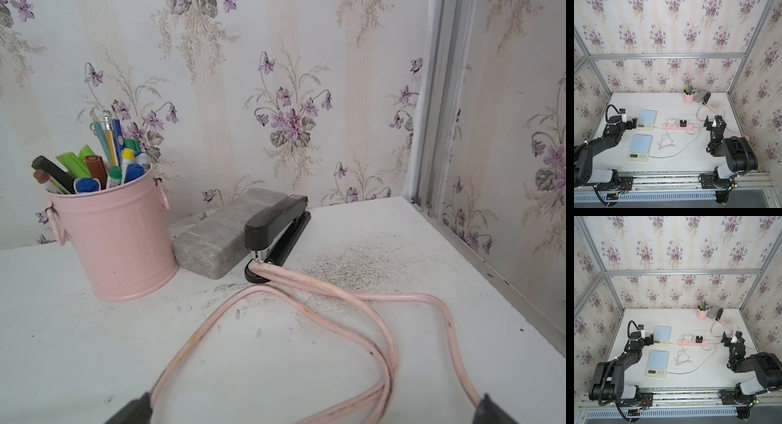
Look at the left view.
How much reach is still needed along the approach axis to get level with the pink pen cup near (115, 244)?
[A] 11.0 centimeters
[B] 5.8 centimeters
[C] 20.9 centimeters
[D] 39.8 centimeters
[C] 20.9 centimeters
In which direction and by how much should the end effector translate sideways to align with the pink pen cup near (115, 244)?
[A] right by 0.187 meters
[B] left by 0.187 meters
[B] left by 0.187 meters
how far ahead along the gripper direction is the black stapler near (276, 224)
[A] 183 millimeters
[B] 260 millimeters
[B] 260 millimeters
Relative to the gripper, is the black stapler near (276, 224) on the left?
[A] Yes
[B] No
[A] Yes
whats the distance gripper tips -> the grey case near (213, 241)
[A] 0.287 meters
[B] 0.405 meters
[A] 0.287 meters
